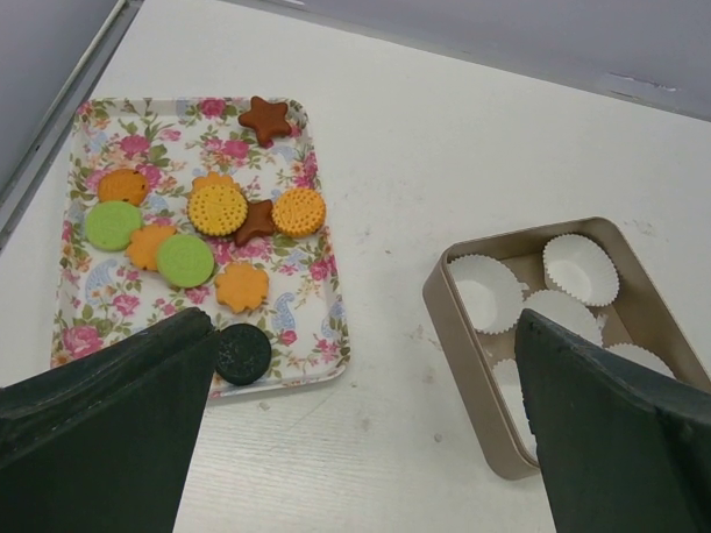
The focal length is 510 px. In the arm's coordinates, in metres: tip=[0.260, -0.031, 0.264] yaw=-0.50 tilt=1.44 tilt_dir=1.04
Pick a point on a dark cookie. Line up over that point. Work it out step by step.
Dark cookie: pixel (241, 341)
Where the gripper would land: (297, 462)
Error right in the picture ~ -0.051 m
Error up in the picture ~ 0.083 m
Picture right, in the arm's axes = (cos(yaw), sin(yaw)) = (cos(-0.50), sin(-0.50)) = (0.878, -0.479)
Picture up, in the arm's axes = (-sin(yaw), cos(yaw)) = (0.479, 0.878)
Move = error right * picture right + error up * picture up = -0.051 * (0.878, -0.479) + 0.083 * (0.479, 0.878) = (-0.005, 0.097) m
Goal = tip + move = (0.260, -0.031) + (-0.005, 0.097) = (0.255, 0.066) m
Length of the move = sqrt((-0.005)**2 + 0.097**2) = 0.097 m
Lined up already (within 0.02 m)? 0.097 >= 0.02, so no
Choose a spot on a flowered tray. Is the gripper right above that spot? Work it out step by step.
Flowered tray: pixel (179, 137)
Where the gripper would land: (297, 462)
Error right in the picture ~ -0.140 m
Error up in the picture ~ 0.286 m
Picture right, in the arm's axes = (cos(yaw), sin(yaw)) = (cos(-0.50), sin(-0.50)) = (0.878, -0.479)
Picture up, in the arm's axes = (-sin(yaw), cos(yaw)) = (0.479, 0.878)
Move = error right * picture right + error up * picture up = -0.140 * (0.878, -0.479) + 0.286 * (0.479, 0.878) = (0.014, 0.318) m
Goal = tip + move = (0.260, -0.031) + (0.014, 0.318) = (0.274, 0.287) m
Length of the move = sqrt(0.014**2 + 0.318**2) = 0.318 m
Lined up (within 0.02 m)? 0.318 >= 0.02, so no
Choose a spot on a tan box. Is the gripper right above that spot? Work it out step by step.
Tan box: pixel (642, 324)
Where the gripper would land: (297, 462)
Error right in the picture ~ 0.298 m
Error up in the picture ~ 0.128 m
Picture right, in the arm's axes = (cos(yaw), sin(yaw)) = (cos(-0.50), sin(-0.50)) = (0.878, -0.479)
Picture up, in the arm's axes = (-sin(yaw), cos(yaw)) = (0.479, 0.878)
Move = error right * picture right + error up * picture up = 0.298 * (0.878, -0.479) + 0.128 * (0.479, 0.878) = (0.323, -0.030) m
Goal = tip + move = (0.260, -0.031) + (0.323, -0.030) = (0.583, -0.061) m
Length of the move = sqrt(0.323**2 + (-0.030)**2) = 0.324 m
Lined up (within 0.02 m)? 0.324 >= 0.02, so no
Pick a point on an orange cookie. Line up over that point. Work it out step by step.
Orange cookie: pixel (153, 235)
Where the gripper would land: (297, 462)
Error right in the picture ~ -0.134 m
Error up in the picture ~ 0.165 m
Picture right, in the arm's axes = (cos(yaw), sin(yaw)) = (cos(-0.50), sin(-0.50)) = (0.878, -0.479)
Picture up, in the arm's axes = (-sin(yaw), cos(yaw)) = (0.479, 0.878)
Move = error right * picture right + error up * picture up = -0.134 * (0.878, -0.479) + 0.165 * (0.479, 0.878) = (-0.039, 0.209) m
Goal = tip + move = (0.260, -0.031) + (-0.039, 0.209) = (0.221, 0.178) m
Length of the move = sqrt((-0.039)**2 + 0.209**2) = 0.213 m
Lined up already (within 0.02 m)? 0.213 >= 0.02, so no
